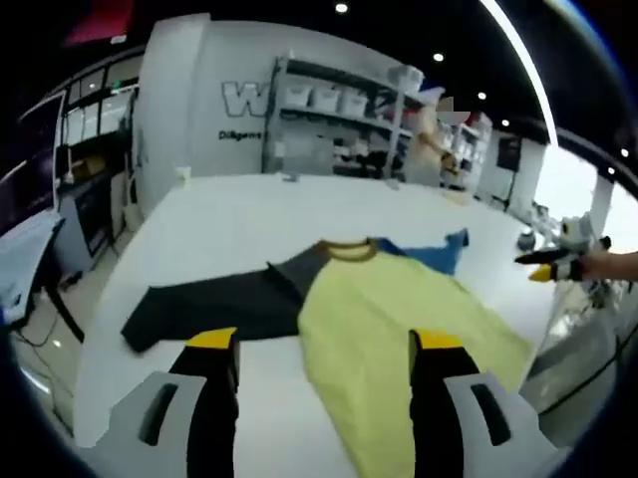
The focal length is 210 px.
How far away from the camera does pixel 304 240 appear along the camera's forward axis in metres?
0.476

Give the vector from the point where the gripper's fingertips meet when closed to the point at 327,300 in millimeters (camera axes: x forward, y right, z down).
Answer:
(188, 8, 41)

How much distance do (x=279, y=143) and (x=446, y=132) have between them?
5.011 ft

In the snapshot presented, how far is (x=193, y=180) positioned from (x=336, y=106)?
1.913 meters

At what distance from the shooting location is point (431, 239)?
59.0 cm

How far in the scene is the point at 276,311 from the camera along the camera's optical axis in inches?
11.05

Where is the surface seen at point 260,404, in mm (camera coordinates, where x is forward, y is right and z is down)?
(160, -64, 168)

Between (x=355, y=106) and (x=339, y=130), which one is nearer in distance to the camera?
(x=355, y=106)

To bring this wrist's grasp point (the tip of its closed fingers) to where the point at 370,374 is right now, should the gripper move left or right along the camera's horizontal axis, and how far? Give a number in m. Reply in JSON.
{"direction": "right", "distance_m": 0.057}

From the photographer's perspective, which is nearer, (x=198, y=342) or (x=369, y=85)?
(x=198, y=342)

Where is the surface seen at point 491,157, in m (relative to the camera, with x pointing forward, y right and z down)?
(3.479, 3.887, -1.890)

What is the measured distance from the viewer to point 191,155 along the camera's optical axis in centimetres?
205.5

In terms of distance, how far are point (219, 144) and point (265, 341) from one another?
2610mm

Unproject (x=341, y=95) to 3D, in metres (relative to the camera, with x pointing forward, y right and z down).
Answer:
(1.986, 0.199, -1.628)

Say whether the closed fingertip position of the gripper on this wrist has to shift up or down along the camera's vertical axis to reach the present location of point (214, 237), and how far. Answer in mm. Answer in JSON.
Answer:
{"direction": "up", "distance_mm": 55}

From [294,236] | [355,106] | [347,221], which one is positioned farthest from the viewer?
[355,106]

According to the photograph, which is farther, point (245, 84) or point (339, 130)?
point (339, 130)

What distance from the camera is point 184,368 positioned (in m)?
0.061

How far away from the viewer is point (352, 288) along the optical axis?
1.129 ft

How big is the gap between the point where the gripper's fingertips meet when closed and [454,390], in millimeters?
89

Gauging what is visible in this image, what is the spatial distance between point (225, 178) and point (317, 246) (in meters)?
0.704

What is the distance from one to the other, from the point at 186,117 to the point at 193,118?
19.8cm

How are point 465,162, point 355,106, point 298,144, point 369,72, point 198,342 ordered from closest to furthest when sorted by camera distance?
point 198,342 < point 298,144 < point 355,106 < point 369,72 < point 465,162

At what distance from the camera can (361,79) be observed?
201.0cm

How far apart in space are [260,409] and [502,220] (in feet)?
5.580

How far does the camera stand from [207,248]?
0.389 m

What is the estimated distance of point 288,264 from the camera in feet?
1.248
